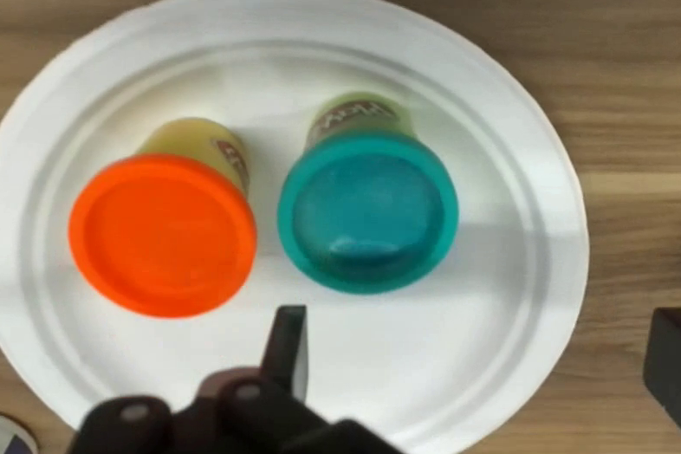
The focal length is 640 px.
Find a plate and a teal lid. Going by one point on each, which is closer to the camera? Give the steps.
Plate: at (436, 353), depth ≈ 27.5 cm
Teal lid: at (366, 214), depth ≈ 17.9 cm
Compare the depths: 17.9 < 27.5
Closer: teal lid
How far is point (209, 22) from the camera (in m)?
0.185
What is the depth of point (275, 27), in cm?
18.8
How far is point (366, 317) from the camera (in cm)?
26.4
